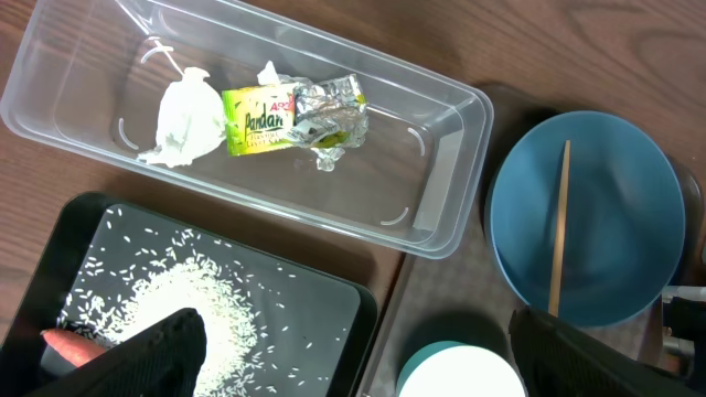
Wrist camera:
Along the line the hand is pointing, how far ahead of the fingertips does the white tissue at [192, 116] lie?
Answer: Roughly 22.5 centimeters
As viewed from the wrist camera, by how much is the white tissue at [192, 116] above or below the gripper's line?
Answer: 0.4 centimeters up
Along the approach direction, how far is the blue plate at [626, 221] past the fingertips?
Answer: Roughly 25.7 centimeters
hmm, the white tissue at [192, 116]... left of my hand or right?
Answer: Left
My fingers vs the blue plate at [626, 221]: how far apart, left to right?
Answer: 28.7 centimeters right
